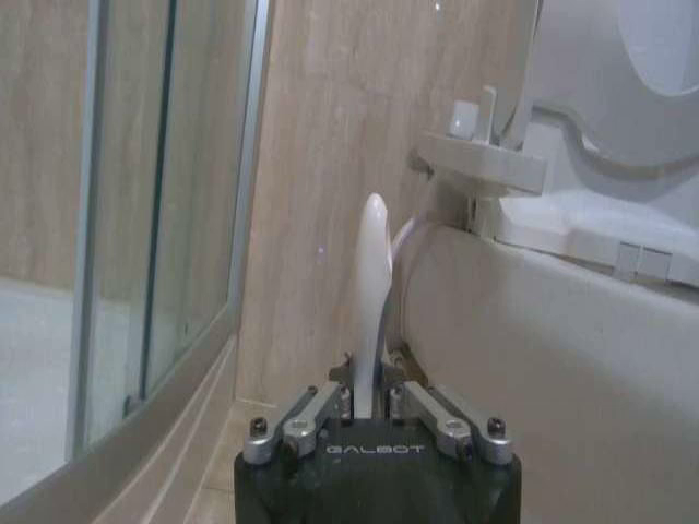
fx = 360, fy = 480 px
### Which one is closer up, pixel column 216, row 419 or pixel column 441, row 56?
Pixel column 216, row 419.

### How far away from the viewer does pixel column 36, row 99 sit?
Approximately 0.717 m.

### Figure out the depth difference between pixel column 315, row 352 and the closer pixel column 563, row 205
Approximately 0.306 m.

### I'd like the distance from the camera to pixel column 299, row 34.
Approximately 0.745 m.

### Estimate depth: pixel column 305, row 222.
Approximately 0.777 m.

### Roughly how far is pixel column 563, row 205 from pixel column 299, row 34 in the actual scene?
Approximately 0.564 m.

